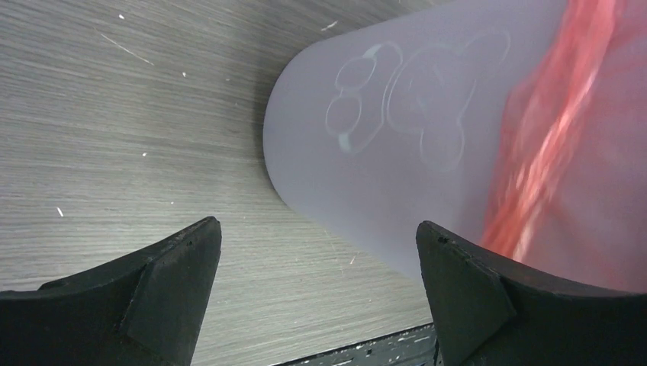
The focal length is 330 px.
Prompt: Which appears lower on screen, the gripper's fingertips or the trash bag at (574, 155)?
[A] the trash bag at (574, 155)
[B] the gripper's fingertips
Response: B

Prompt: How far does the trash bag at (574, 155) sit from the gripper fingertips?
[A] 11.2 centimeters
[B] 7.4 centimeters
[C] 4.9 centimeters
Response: A

